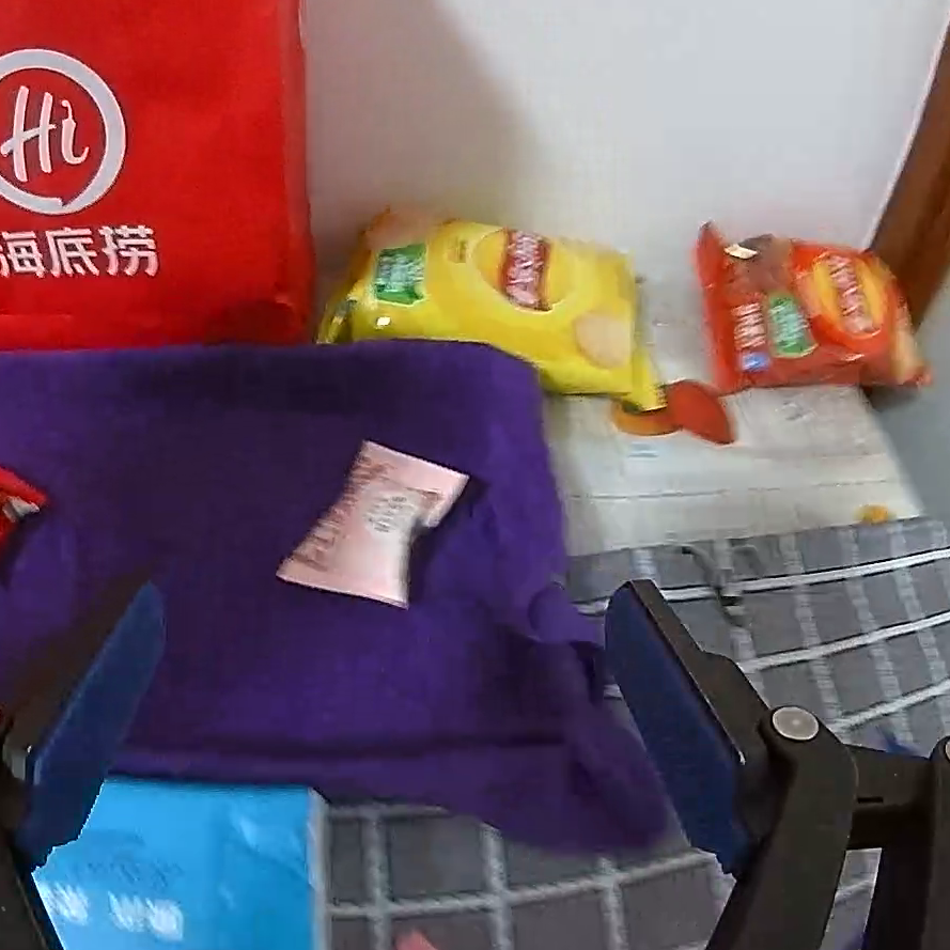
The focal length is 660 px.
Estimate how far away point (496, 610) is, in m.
0.243
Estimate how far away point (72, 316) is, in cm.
32.1
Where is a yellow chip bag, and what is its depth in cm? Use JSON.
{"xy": [502, 305], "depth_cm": 35.3}
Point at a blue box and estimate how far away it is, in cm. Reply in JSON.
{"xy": [203, 914], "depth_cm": 13.7}
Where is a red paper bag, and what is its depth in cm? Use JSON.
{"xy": [75, 112], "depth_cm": 24.0}
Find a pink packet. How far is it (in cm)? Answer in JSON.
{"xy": [374, 534], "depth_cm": 27.0}
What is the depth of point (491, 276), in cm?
36.4
